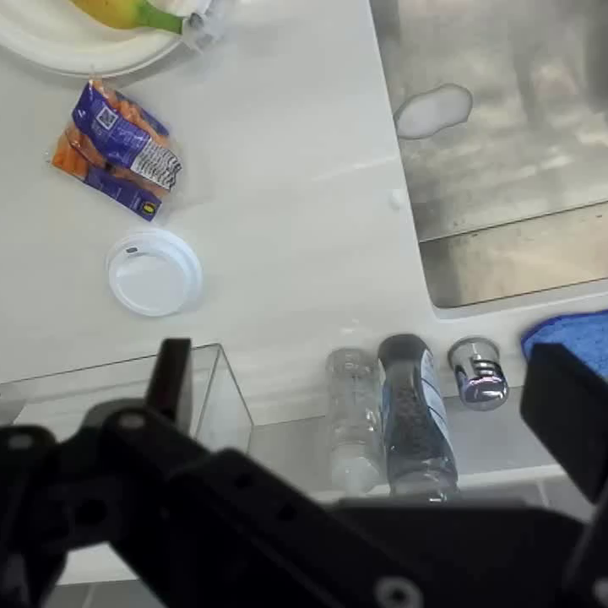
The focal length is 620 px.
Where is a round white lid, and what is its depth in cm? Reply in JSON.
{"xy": [154, 272], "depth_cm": 56.3}
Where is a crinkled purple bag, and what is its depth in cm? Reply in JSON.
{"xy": [127, 147], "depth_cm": 47.4}
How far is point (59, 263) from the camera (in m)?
0.589
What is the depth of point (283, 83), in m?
0.469
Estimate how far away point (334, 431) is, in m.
0.551
